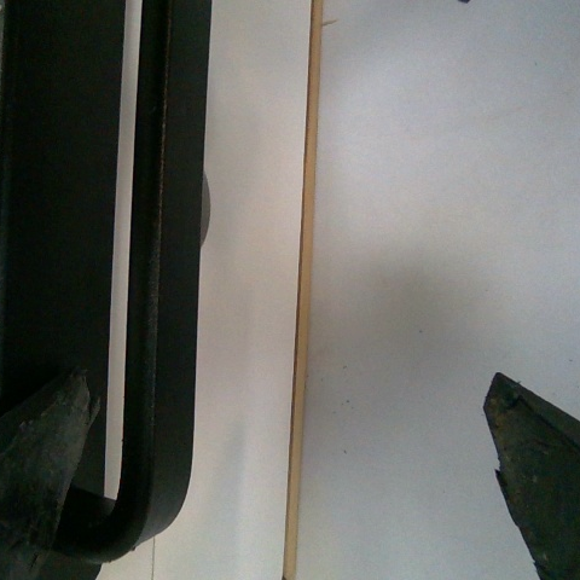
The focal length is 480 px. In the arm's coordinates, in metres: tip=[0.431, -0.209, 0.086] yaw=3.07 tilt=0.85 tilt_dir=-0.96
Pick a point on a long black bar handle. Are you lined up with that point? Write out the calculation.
Long black bar handle: pixel (169, 242)
Where the gripper would land if it went straight down: (428, 372)
Error right in the picture ≈ -0.004 m
Error up in the picture ≈ 0.028 m
Picture right, in the arm's axes = (cos(yaw), sin(yaw)) = (cos(3.07), sin(3.07)) = (-0.997, 0.072)
Picture up, in the arm's axes = (-sin(yaw), cos(yaw)) = (-0.072, -0.997)
Move = error right · picture right + error up · picture up = -0.004 · (-0.997, 0.072) + 0.028 · (-0.072, -0.997) = (0.002, -0.028) m
New position = tip + move = (0.431, -0.209) + (0.002, -0.028) = (0.433, -0.237) m
Distance to move = √(0.002² + (-0.028)²) = 0.028 m
Lined up (within 0.02 m)? 0.028 ≥ 0.02, so no
